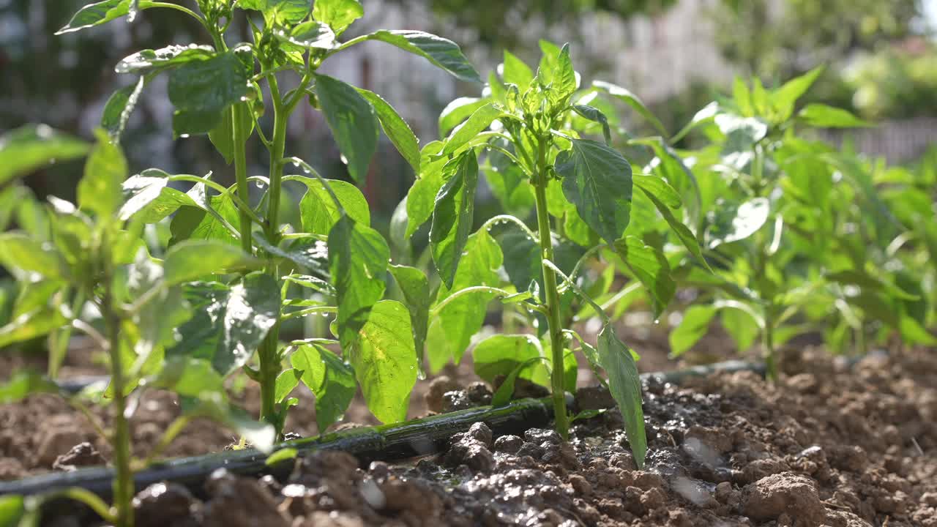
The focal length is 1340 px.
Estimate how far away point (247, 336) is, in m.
0.773
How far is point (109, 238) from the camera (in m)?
0.733
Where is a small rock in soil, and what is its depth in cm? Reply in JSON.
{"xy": [783, 499], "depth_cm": 89.0}
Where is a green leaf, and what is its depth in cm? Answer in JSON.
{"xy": [625, 389], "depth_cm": 88.5}
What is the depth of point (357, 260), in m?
0.826
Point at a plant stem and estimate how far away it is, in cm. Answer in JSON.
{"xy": [271, 230], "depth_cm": 87.3}
